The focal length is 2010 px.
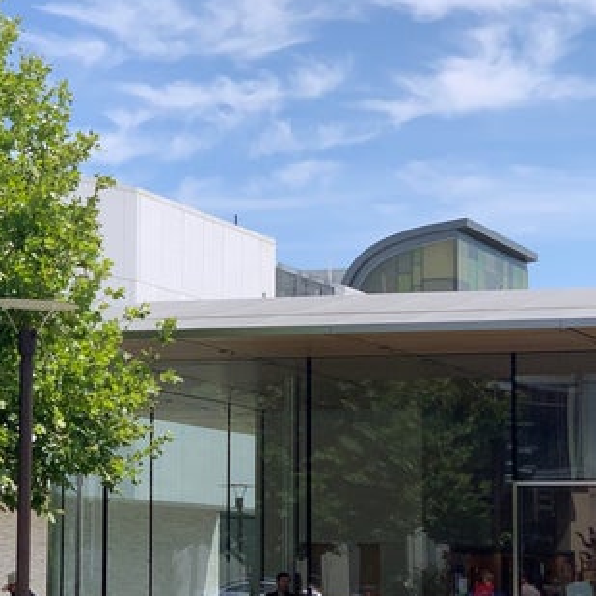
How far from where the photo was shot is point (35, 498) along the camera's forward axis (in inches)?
937

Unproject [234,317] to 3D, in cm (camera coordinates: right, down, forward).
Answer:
(-76, 23, 2414)

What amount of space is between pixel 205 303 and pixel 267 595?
3.92 m

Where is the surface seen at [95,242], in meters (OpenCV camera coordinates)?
(-2.26, -0.63, 22.59)

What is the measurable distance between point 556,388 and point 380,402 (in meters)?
2.59

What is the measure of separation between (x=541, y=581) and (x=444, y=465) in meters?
2.13

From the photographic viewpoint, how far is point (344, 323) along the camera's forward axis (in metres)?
23.3

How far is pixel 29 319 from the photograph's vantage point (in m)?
21.8

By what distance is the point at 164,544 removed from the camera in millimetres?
28481

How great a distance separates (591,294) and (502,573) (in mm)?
4176

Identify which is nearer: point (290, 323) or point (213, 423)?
point (290, 323)

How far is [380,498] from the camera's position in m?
27.3

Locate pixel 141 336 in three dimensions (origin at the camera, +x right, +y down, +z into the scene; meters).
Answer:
(-1.92, 0.48, 24.88)

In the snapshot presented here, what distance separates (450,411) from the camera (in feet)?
88.9

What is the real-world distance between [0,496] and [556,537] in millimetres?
7392

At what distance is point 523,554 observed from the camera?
85.5ft

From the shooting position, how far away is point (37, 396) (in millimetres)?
22438

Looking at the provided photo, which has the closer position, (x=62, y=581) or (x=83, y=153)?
(x=83, y=153)

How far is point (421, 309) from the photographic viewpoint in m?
23.9

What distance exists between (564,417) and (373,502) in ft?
9.65
